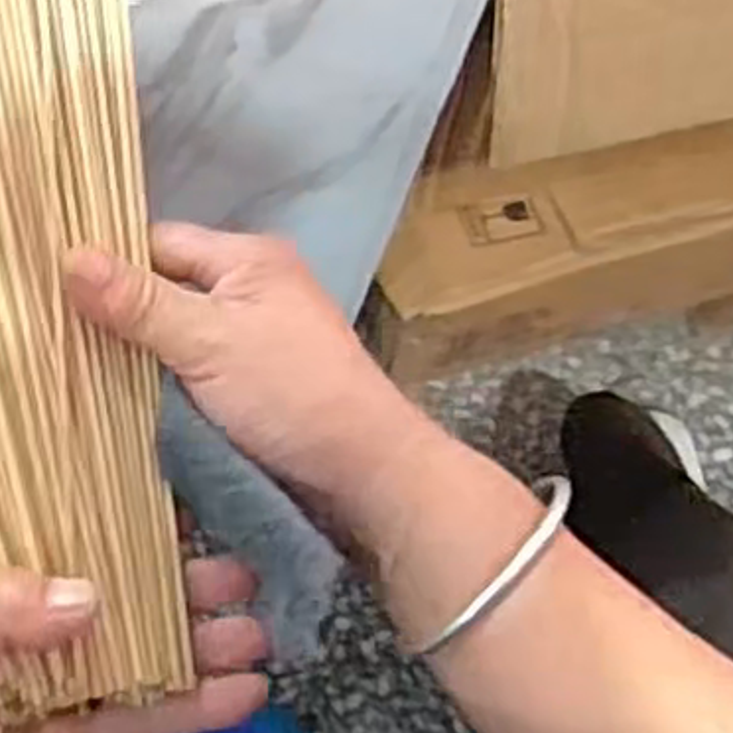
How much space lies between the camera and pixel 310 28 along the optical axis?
1.605 feet

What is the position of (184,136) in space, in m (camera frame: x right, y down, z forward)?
(-0.076, -0.096, 0.533)

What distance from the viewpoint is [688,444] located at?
1186mm

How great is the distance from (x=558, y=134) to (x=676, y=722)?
31.7 cm

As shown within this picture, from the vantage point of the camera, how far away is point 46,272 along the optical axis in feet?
1.281

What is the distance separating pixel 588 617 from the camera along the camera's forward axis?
0.371 meters

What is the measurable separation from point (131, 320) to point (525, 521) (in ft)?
0.415

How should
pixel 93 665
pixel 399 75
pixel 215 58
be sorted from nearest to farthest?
pixel 93 665 < pixel 215 58 < pixel 399 75

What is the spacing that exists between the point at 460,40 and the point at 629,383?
696mm

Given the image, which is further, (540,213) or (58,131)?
(540,213)

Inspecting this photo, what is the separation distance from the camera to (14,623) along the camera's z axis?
13.95 inches

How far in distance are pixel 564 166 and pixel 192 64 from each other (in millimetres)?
411

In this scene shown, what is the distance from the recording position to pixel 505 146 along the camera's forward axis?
0.613m

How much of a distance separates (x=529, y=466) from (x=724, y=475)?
159 mm

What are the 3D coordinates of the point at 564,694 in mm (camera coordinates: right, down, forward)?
(50, 84, 366)

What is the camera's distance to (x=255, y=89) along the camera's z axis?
0.522 meters

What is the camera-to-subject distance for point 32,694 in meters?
0.369

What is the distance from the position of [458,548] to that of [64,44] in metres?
0.202

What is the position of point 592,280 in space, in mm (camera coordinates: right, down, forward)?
(195, -79, 1193)

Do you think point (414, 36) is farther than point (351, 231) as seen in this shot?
No

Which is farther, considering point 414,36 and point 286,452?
point 414,36

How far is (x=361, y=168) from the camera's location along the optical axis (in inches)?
24.64

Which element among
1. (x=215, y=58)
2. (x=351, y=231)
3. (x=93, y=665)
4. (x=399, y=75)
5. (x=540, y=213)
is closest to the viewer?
(x=93, y=665)
